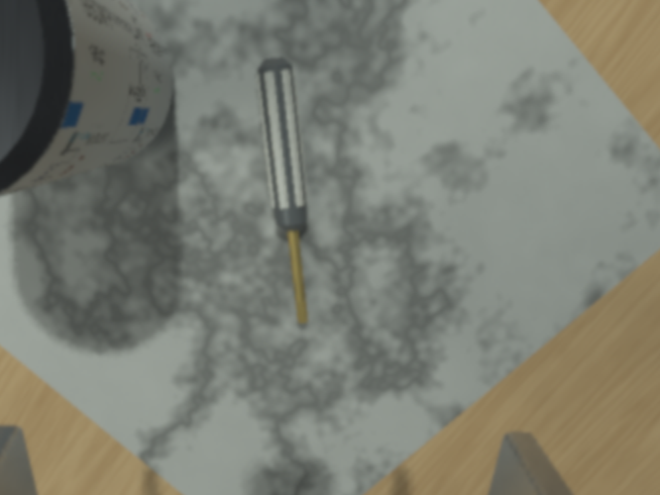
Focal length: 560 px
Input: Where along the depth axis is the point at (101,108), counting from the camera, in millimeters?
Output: 128 mm
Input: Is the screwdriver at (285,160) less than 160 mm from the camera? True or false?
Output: false
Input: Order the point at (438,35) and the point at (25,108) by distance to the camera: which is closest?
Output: the point at (25,108)
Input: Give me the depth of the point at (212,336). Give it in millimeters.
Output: 242 mm
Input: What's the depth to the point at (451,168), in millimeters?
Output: 237 mm
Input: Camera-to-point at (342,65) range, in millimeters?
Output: 223 mm
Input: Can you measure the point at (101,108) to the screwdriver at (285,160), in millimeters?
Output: 94 mm
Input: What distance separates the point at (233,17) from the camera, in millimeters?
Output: 215 mm
